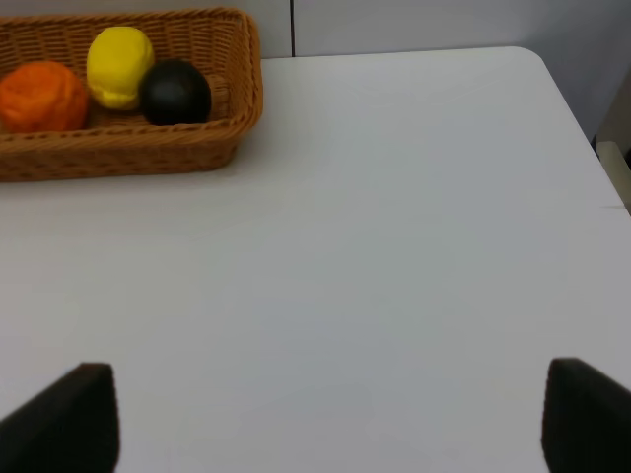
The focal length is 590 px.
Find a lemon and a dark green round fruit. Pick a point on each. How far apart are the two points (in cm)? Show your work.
Lemon: pixel (121, 58), depth: about 53.1 cm
Dark green round fruit: pixel (174, 91), depth: about 51.1 cm
Gap in the image plane: about 6.1 cm
Depth gap = 53.1 - 51.1 = 2.0 cm
Total distance = sqrt(gap in the image plane^2 + depth gap^2) = sqrt(6.1^2 + 2.0^2) = 6.4 cm
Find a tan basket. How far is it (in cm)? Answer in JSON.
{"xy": [215, 38], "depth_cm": 60.1}
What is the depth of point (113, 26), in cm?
58.1
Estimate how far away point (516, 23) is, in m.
0.648
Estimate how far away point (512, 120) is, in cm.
58.1
